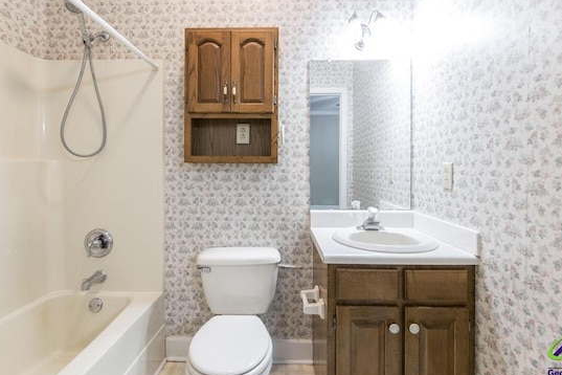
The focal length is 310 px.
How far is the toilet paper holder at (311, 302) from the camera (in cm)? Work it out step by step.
Opposite edges: (316, 285), (317, 315)
Actual span ≈ 14.9 cm
Span in the image = √((317 - 316)² + (315 - 285)²) = 30 px
Depth = focal length · actual span / span in the image = 310 · 14.9 / 30 = 154.0 cm
